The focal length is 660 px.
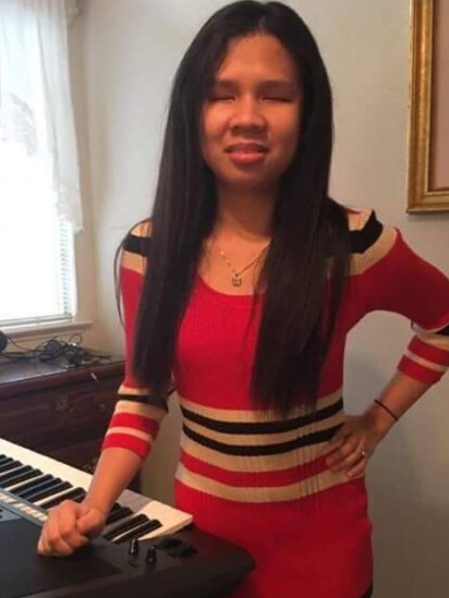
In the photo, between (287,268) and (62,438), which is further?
(62,438)

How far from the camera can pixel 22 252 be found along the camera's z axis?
93.8 inches

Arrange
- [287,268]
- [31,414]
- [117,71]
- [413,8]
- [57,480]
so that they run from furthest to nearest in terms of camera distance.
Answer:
1. [117,71]
2. [31,414]
3. [413,8]
4. [57,480]
5. [287,268]

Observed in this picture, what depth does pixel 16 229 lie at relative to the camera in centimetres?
235

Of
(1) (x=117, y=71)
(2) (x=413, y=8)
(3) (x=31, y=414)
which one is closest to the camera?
(2) (x=413, y=8)

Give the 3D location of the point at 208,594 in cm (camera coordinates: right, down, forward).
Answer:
(-2, 36, 79)

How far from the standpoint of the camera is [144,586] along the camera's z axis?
0.74 metres

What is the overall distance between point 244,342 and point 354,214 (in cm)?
25

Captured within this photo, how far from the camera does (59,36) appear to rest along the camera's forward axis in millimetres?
2282

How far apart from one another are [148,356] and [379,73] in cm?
105

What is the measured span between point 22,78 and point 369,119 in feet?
3.87

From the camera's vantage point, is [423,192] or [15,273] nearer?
[423,192]

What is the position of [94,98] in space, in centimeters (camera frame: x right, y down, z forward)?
(-48, -73, 244)

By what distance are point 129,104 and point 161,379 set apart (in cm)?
157

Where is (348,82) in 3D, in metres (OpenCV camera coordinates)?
(0.31, -0.55, 1.70)

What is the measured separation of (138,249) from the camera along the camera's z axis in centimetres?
102

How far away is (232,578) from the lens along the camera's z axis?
2.70 feet

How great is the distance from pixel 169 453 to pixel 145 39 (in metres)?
1.43

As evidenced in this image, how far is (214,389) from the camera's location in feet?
3.07

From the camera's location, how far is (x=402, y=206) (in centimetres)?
164

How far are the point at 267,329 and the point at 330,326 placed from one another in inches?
3.8

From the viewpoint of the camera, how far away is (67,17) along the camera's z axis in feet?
7.70
